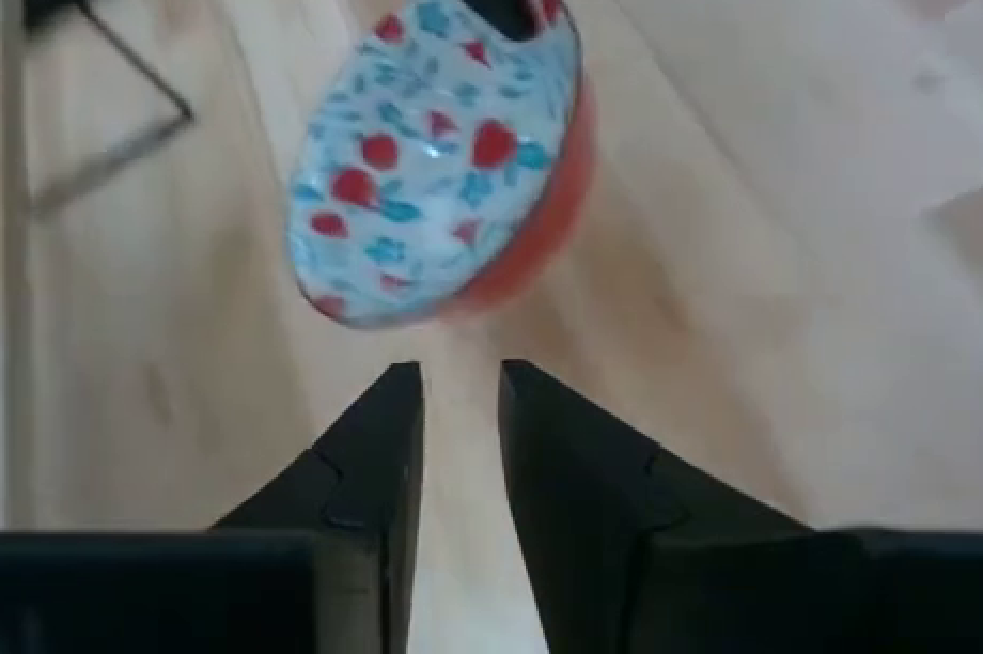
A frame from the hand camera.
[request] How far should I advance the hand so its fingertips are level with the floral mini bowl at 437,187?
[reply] Approx. 0.150 m.
